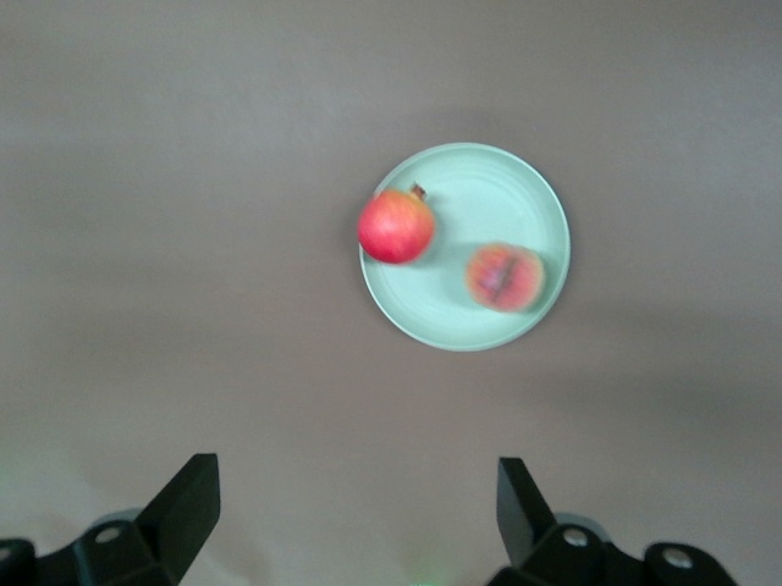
Seen from the camera, the green plate near 486,195 lies at a depth of 518 millimeters.
The distance from the fingertips to the pomegranate near 397,225 is 341 millimeters.
The TCP, moving up or down in the tool frame to center on the green plate near 486,195, needs to go 126 millimeters up.
The TCP must translate sideways to align with the green plate near 486,195, by 116 millimeters right.
